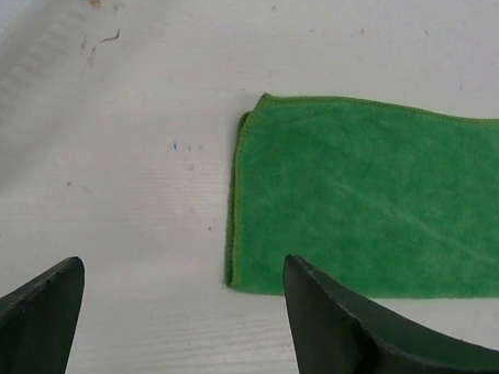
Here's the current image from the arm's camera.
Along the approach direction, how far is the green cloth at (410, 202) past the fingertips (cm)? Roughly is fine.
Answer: about 13 cm
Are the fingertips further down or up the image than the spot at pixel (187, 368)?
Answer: up
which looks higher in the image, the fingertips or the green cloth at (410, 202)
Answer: the green cloth at (410, 202)
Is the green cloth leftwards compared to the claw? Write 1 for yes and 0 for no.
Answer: 0
